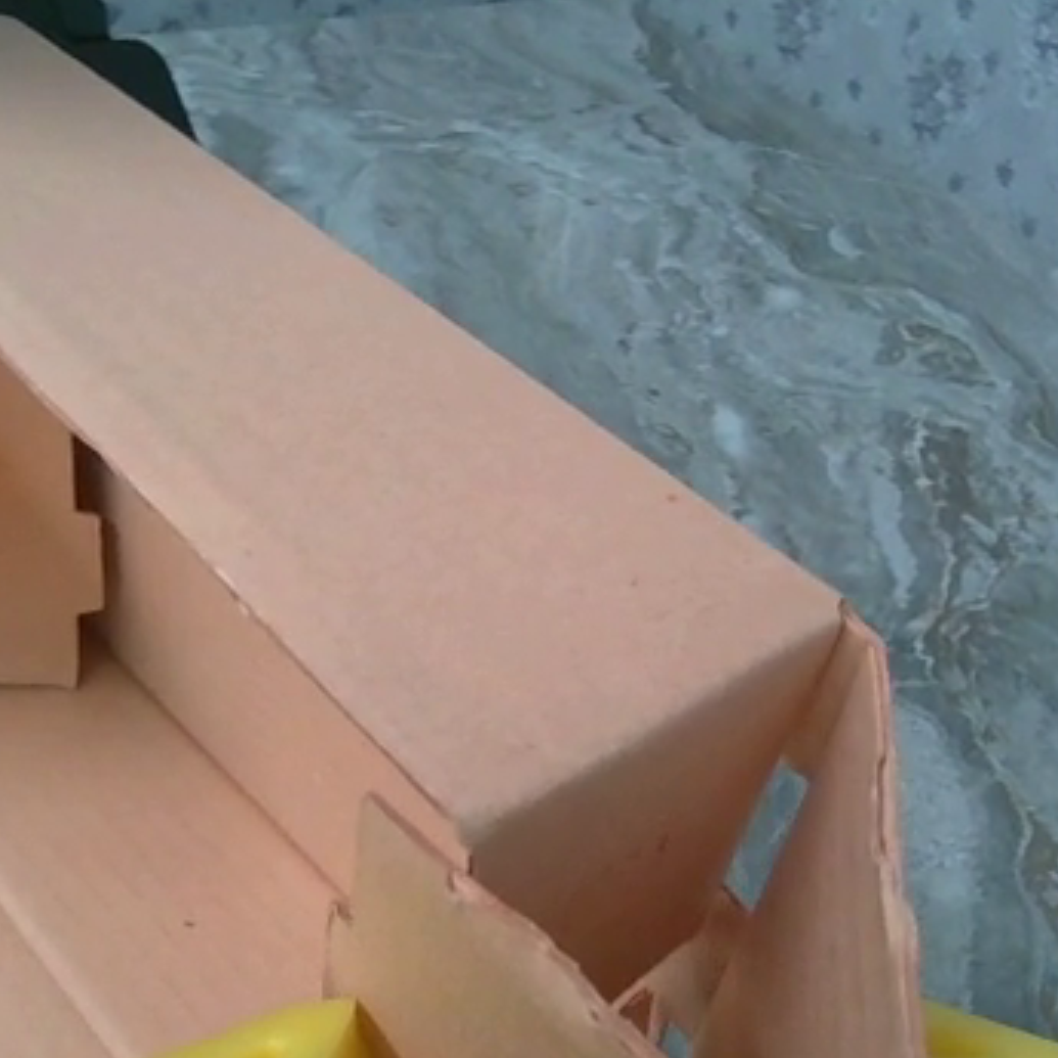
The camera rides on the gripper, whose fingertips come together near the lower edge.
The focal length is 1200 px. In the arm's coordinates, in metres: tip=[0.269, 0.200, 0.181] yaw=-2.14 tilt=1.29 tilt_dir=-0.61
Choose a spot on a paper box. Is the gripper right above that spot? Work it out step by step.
Paper box: pixel (341, 667)
Spot straight below the gripper: below the picture
Error right in the picture ~ -0.020 m
Error up in the picture ~ 0.010 m
Picture right, in the arm's axes = (cos(yaw), sin(yaw)) = (cos(-2.14), sin(-2.14)) = (-0.539, -0.842)
Picture up, in the arm's axes = (-sin(yaw), cos(yaw)) = (0.842, -0.539)
Move = error right * picture right + error up * picture up = -0.020 * (-0.539, -0.842) + 0.010 * (0.842, -0.539) = (0.019, 0.011) m
Target = tip + move = (0.269, 0.200) + (0.019, 0.011) = (0.288, 0.211) m
Length of the move = sqrt(0.019**2 + 0.011**2) = 0.022 m
Lined up (within 0.02 m)? 0.022 >= 0.02, so no
